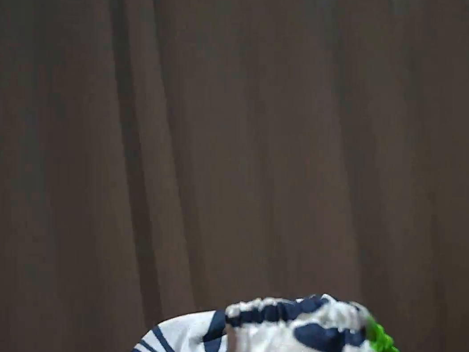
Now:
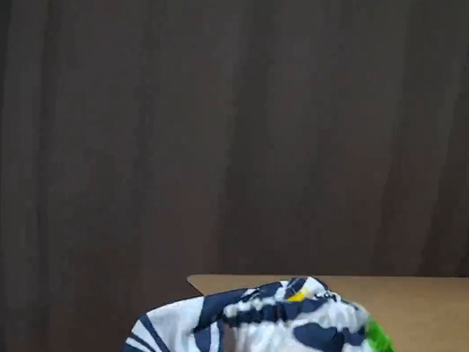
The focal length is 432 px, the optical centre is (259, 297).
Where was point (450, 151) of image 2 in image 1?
out of view
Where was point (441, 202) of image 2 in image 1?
out of view
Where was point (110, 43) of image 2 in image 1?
[246, 279]
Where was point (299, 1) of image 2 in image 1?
[390, 180]
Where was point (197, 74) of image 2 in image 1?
[323, 279]
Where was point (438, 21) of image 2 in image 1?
out of view
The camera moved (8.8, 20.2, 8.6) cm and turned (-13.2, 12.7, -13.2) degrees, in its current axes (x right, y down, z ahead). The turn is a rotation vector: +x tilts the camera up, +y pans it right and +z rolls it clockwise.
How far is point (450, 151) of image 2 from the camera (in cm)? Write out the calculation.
Match in image 1: out of view, so can't triangulate
Estimated depth ≈ 121.3 cm
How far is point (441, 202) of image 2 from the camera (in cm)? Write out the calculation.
Match in image 1: out of view, so can't triangulate
Estimated depth ≈ 125.7 cm
